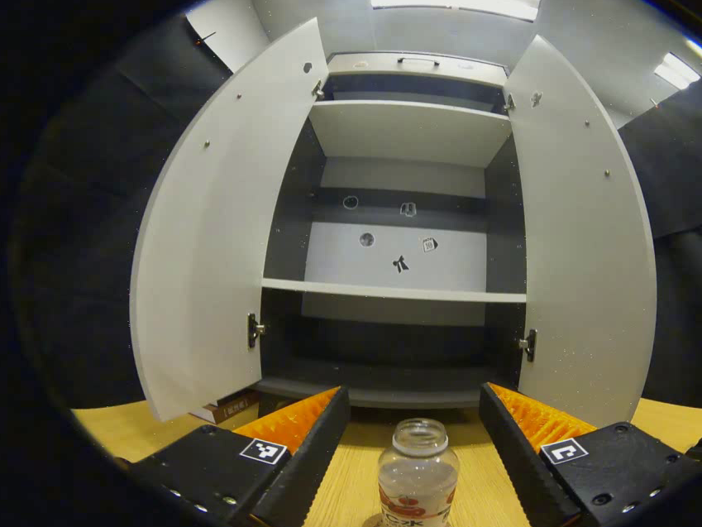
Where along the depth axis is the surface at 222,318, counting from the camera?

Close to 310mm.

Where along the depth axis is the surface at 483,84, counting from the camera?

Close to 465mm.

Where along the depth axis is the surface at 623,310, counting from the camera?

Close to 152mm.

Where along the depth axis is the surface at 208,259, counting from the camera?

Close to 280mm.

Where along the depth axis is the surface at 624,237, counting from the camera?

Close to 157mm.

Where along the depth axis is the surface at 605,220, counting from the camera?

Close to 187mm.

